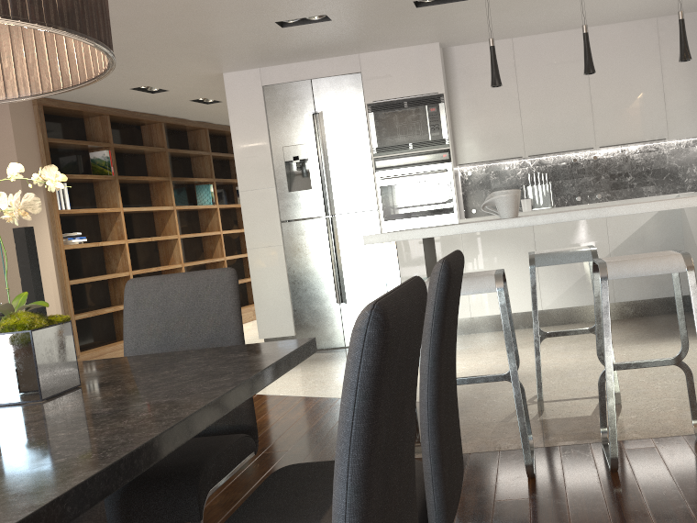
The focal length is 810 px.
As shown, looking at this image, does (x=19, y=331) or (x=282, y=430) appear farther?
(x=282, y=430)

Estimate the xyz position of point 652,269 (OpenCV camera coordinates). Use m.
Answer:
(1.13, 0.03, 2.89)

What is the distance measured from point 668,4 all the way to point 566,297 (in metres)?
2.49

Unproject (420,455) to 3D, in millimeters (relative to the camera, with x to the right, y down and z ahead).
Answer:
(320, 863, 3561)

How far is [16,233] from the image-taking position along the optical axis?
4969 mm

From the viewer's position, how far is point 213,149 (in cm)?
1063

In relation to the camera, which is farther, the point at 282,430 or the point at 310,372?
the point at 310,372

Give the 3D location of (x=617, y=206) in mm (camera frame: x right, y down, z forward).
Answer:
(1133, -231, 3306)

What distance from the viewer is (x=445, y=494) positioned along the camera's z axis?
1.52 m

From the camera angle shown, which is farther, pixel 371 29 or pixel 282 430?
pixel 371 29

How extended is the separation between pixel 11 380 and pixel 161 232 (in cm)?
766

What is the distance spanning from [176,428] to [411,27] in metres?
5.32

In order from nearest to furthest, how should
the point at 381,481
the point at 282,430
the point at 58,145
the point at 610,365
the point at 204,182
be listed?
the point at 381,481 < the point at 610,365 < the point at 282,430 < the point at 58,145 < the point at 204,182

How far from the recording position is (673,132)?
664 cm

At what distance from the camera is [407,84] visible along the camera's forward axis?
686 centimetres

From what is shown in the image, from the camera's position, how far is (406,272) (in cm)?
697

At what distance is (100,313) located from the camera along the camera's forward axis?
7.89m

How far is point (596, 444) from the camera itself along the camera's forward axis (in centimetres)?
334

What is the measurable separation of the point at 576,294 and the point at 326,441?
3.38 metres

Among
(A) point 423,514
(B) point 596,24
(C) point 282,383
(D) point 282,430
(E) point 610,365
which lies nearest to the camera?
(A) point 423,514

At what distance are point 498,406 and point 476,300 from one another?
8.79ft

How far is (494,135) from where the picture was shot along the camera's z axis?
6978 millimetres

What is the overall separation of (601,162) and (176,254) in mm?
4750
